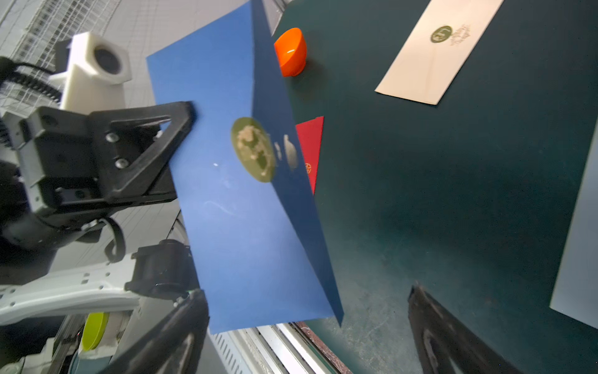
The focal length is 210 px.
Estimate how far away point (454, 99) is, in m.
0.289
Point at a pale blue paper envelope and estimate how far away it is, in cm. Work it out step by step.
Pixel: (250, 213)
Opposite edges: (203, 27), (277, 322)
Size in the image = √((277 − 203)² + (322 − 27)²) = 304 px
True size ≈ 20.2 cm
Distance from the camera = focal length × true size / size in the image = 210 × 20.2 / 304 = 14.0 cm
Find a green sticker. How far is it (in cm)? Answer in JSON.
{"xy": [443, 33], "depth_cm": 33.2}
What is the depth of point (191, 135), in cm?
15.1
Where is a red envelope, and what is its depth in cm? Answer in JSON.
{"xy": [310, 129], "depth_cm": 43.9}
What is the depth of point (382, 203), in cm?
30.1
